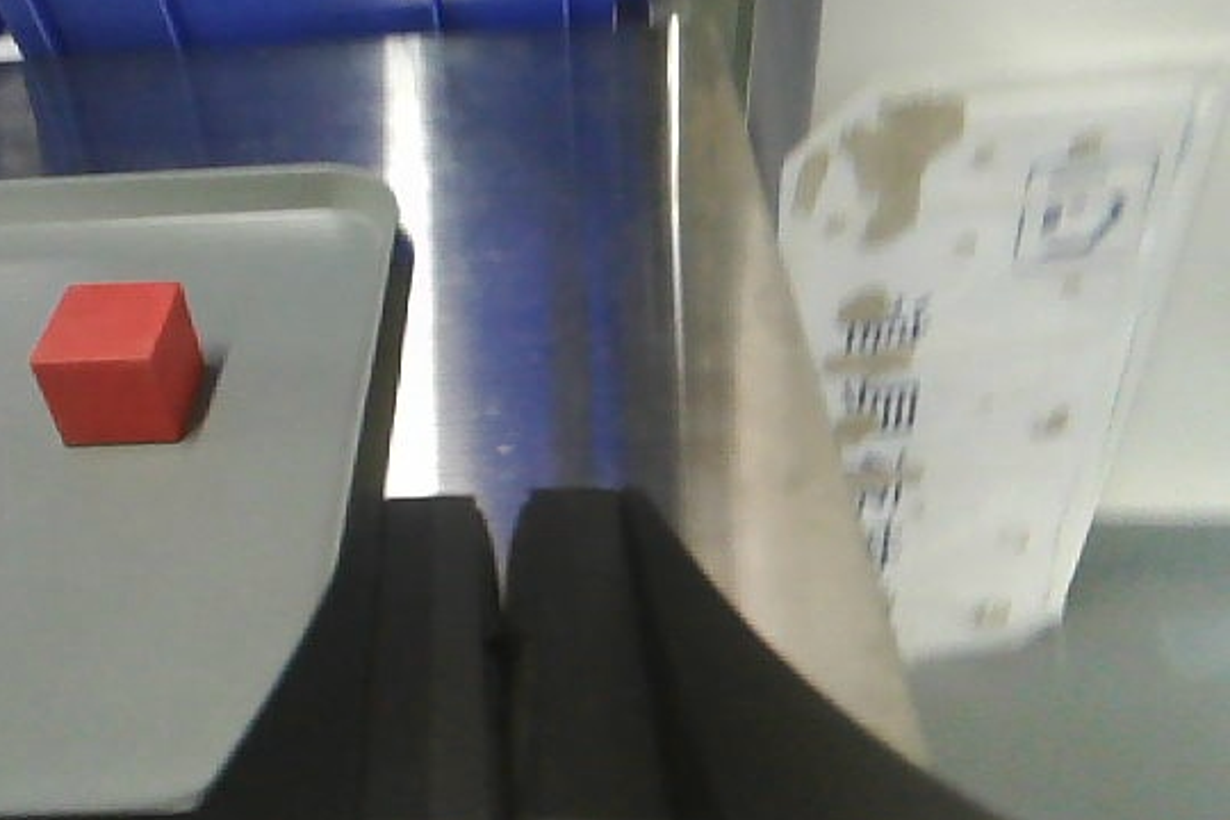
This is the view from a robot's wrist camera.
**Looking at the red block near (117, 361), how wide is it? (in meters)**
approx. 0.052 meters

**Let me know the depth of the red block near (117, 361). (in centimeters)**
approx. 31.2 centimeters

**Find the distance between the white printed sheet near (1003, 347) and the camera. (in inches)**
approx. 36.2 inches

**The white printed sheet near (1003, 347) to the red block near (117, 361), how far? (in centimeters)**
approx. 79.8 centimeters

